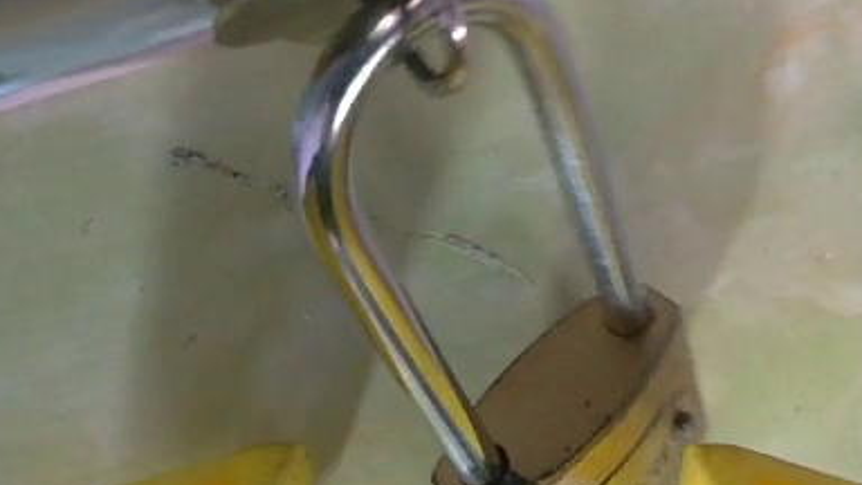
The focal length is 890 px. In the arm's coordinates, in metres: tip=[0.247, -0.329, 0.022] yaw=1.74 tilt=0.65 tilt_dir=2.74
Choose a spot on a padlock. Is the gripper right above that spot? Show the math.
Padlock: at (580, 432)
Going straight down, the gripper lands at: (494, 432)
Error right in the picture ≈ 0.005 m
Error up in the picture ≈ 0.002 m
Picture right, in the arm's axes = (cos(yaw), sin(yaw)) = (cos(1.74), sin(1.74)) = (-0.168, 0.986)
Picture up, in the arm's axes = (-sin(yaw), cos(yaw)) = (-0.986, -0.168)
Move = error right × picture right + error up × picture up = 0.005 × (-0.168, 0.986) + 0.002 × (-0.986, -0.168) = (-0.003, 0.005) m
Target = tip + move = (0.247, -0.329) + (-0.003, 0.005) = (0.244, -0.324) m
Length of the move = √((-0.003)² + 0.005²) = 0.006 m
Lined up (within 0.02 m)? 0.006 < 0.02, so yes
